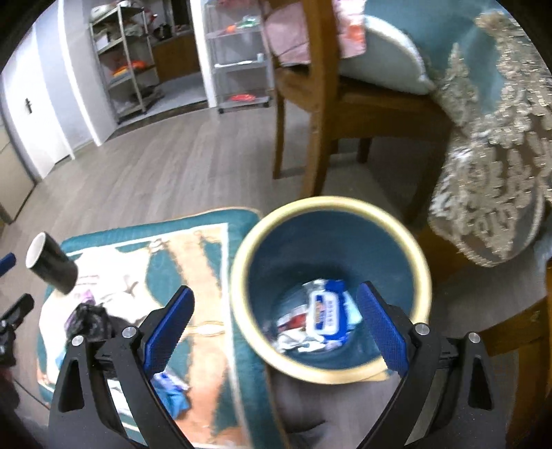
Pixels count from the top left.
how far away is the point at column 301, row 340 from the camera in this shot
0.381 m
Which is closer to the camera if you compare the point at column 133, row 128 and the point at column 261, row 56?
the point at column 261, row 56
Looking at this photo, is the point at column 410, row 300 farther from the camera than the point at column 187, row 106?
nope
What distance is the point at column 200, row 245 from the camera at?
0.315 m
